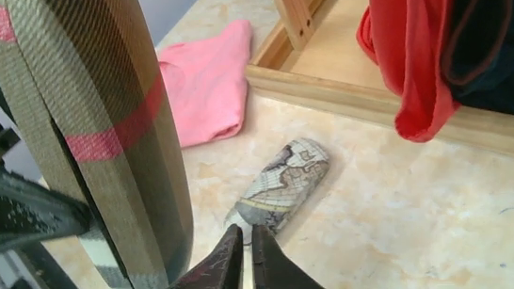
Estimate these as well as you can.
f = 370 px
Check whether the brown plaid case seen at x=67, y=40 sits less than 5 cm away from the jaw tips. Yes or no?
no

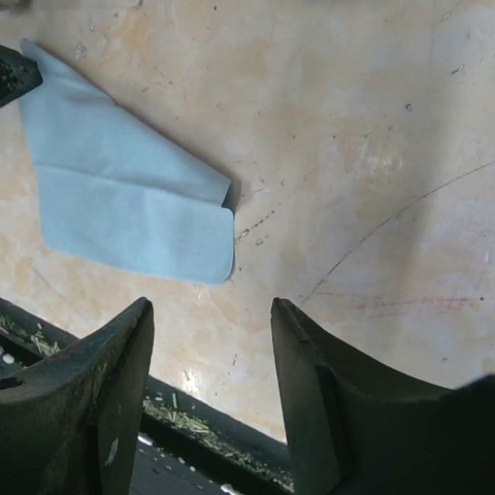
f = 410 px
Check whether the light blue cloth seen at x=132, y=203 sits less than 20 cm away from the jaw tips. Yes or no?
yes

